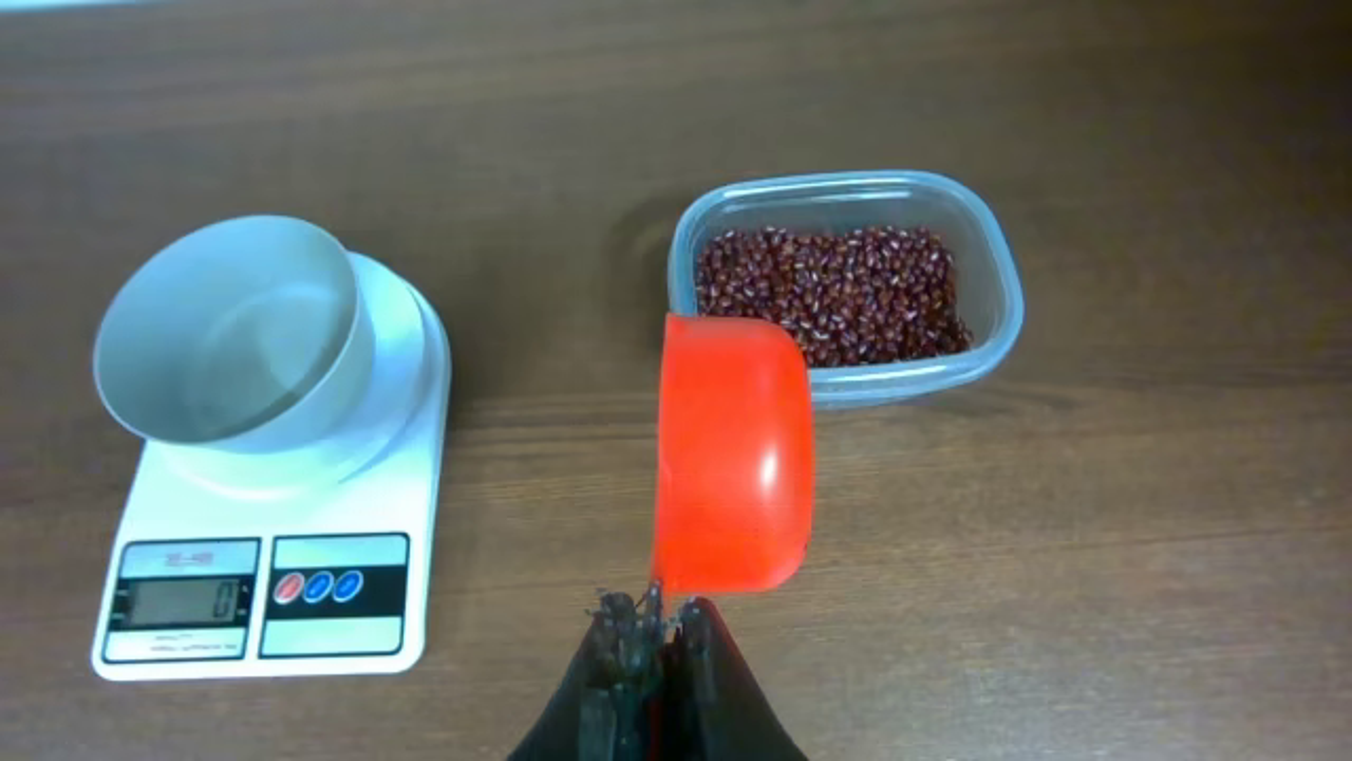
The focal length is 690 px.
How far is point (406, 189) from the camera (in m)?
0.46
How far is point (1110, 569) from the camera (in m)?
0.33
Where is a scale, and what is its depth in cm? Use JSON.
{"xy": [269, 569], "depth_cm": 32.7}
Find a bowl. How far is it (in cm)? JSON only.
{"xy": [837, 201], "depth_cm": 35.5}
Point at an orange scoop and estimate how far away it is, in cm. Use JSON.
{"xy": [734, 409], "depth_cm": 9.4}
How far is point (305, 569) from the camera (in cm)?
32.6
